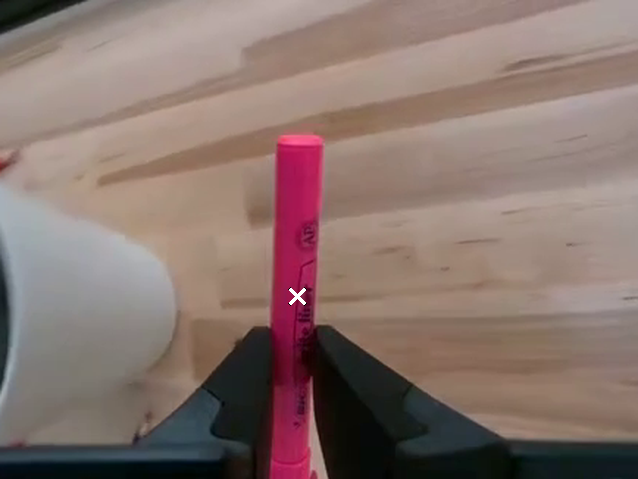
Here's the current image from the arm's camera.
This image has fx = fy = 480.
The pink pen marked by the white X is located 1.4 cm from the end effector's fingertips.
